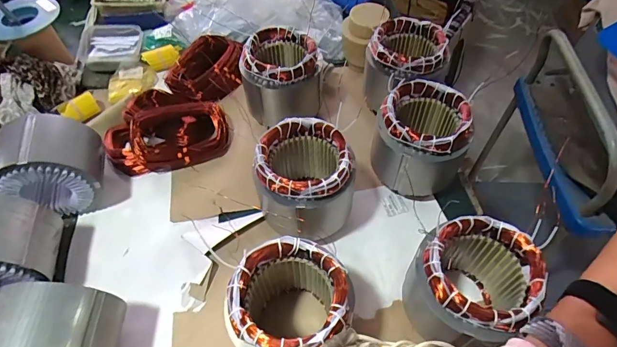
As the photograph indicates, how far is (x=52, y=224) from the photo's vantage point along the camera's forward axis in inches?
23.62

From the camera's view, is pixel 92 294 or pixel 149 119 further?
pixel 149 119

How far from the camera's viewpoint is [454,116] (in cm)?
63.8

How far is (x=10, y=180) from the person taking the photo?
1.974 ft

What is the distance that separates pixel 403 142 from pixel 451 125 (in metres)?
0.119

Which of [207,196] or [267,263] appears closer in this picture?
[267,263]

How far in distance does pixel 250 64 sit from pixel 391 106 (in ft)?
0.883

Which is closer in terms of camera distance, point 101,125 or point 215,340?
point 215,340

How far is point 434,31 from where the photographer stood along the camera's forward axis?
74.1cm

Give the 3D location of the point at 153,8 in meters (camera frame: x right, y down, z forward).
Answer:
(-0.415, -0.441, 1.039)

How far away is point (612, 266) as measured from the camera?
13.49 inches

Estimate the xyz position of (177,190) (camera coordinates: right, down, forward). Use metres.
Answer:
(-0.250, 0.032, 0.736)

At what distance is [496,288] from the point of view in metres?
0.543

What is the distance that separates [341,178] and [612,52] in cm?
78.3

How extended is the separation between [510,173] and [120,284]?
1.740 meters

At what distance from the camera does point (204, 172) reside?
76.1cm

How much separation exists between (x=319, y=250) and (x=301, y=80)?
1.171 feet

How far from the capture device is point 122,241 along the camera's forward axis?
26.73 inches

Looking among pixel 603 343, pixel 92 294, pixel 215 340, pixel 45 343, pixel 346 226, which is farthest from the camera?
pixel 346 226

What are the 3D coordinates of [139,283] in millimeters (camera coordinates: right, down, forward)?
(-277, 180, 629)

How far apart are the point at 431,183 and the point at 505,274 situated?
18.9 centimetres

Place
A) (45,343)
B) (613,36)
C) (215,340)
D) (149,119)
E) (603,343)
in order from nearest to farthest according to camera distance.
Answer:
1. (603,343)
2. (45,343)
3. (215,340)
4. (149,119)
5. (613,36)

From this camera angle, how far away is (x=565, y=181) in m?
0.855
